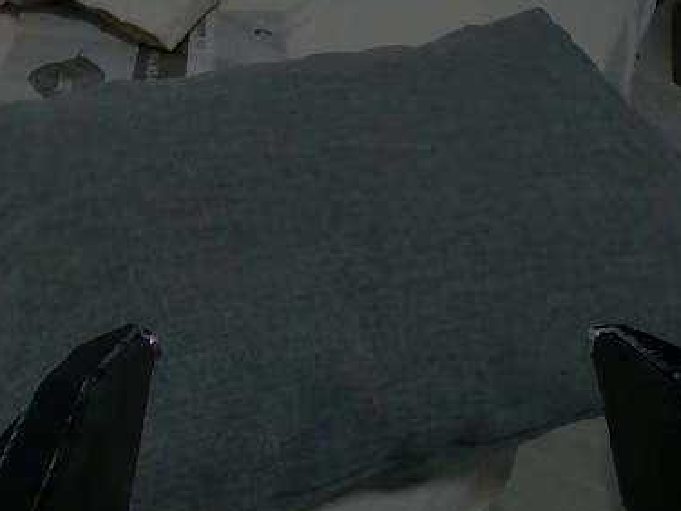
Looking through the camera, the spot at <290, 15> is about 615 millimeters away.
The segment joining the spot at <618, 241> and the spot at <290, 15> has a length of 380 millimeters.
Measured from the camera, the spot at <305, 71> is 394 millimeters away.
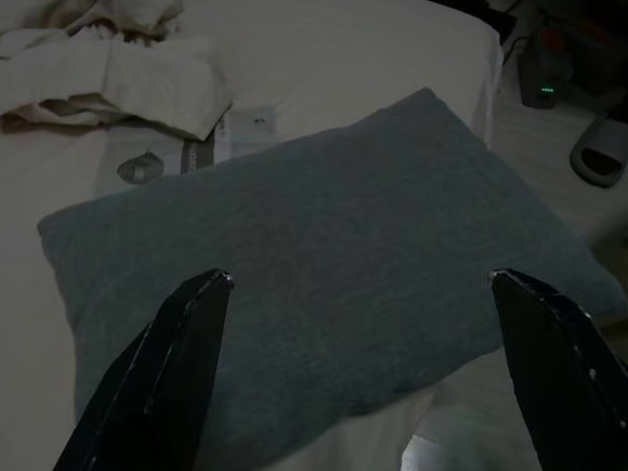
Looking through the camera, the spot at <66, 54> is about 547 millimeters away.
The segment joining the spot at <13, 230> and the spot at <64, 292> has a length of 193 millimeters.
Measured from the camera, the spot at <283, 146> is 397 millimeters away.
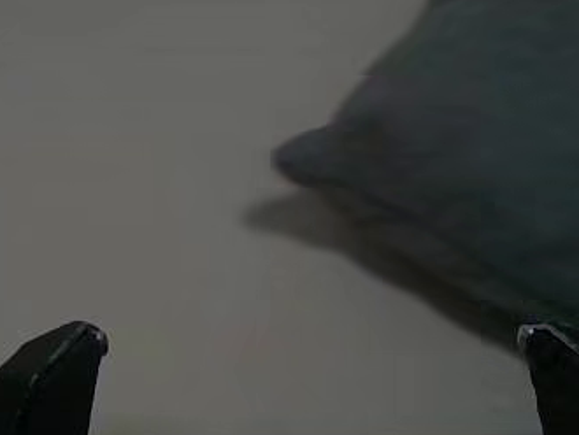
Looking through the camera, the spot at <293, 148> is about 308 millimeters away.
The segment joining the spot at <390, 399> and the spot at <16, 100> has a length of 279 millimeters.
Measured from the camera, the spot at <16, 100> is 436 millimeters away.
